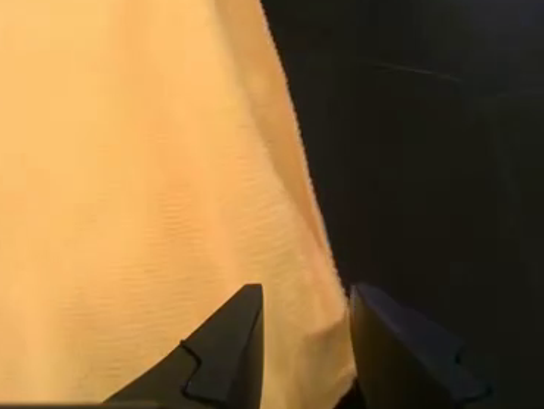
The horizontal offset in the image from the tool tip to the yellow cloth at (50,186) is 3 inches to the left.
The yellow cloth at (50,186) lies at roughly 6 inches from the camera.
